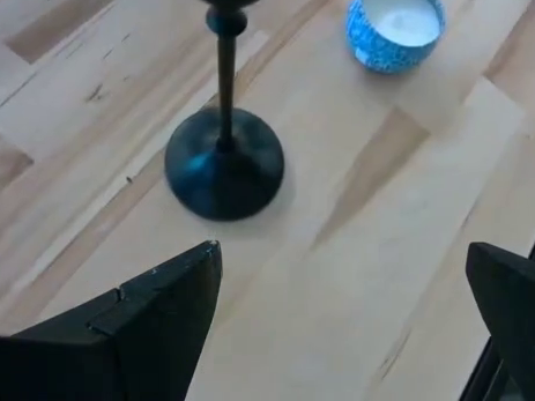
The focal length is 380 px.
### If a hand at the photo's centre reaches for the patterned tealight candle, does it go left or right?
Right

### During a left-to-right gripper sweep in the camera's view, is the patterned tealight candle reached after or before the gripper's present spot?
After

